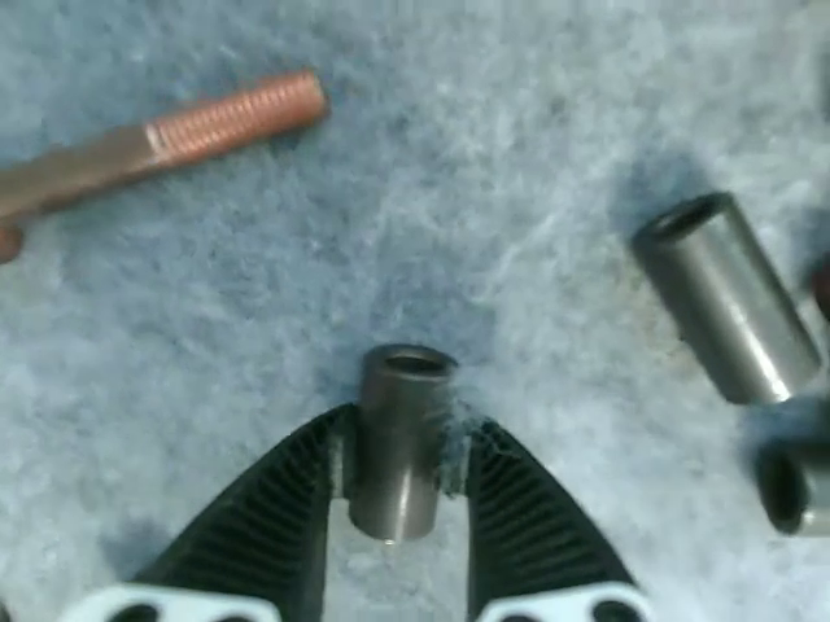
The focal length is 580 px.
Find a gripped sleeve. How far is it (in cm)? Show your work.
Location: (403, 389)
Opposite edges: (388, 542), (412, 347)
Apparent span = √((412 − 388)² + (542 − 347)²) = 196 px
True span ≈ 3.7 cm
Distance from the camera = focal length × true span / apparent span = 580 × 3.7 / 196 = 10.9 cm
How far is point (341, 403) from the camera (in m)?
0.116
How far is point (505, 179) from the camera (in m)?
0.100
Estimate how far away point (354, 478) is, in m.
0.111
